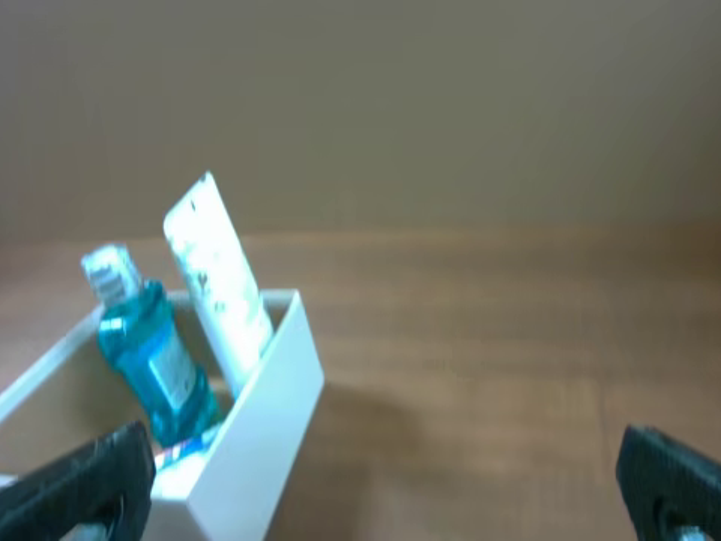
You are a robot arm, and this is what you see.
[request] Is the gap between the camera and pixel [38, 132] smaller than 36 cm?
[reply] no
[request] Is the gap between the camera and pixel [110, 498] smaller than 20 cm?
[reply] yes
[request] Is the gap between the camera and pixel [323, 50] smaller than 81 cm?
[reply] yes
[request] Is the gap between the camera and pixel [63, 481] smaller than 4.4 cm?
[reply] no
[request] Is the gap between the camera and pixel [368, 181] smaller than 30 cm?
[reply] no
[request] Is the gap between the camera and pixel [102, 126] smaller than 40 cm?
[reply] no
